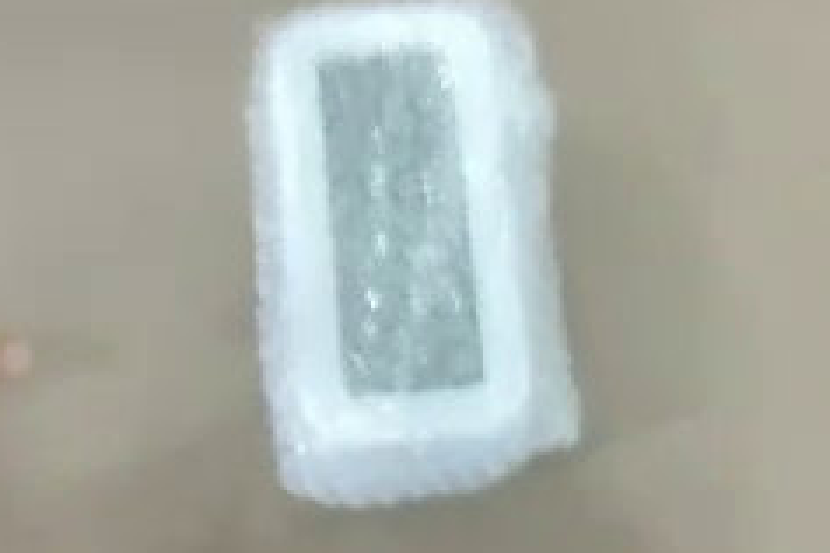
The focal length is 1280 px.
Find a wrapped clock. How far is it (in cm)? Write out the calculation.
Pixel: (411, 239)
Edges: (384, 4), (431, 496)
Span in the image = √((431 − 384)² + (496 − 4)²) = 494 px
Physical span ≈ 15.3 cm
Depth = focal length × physical span ÷ span in the image = 1280 × 15.3 ÷ 494 = 39.6 cm
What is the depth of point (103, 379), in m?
0.447
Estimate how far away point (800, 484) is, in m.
0.410
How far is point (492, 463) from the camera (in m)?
0.366
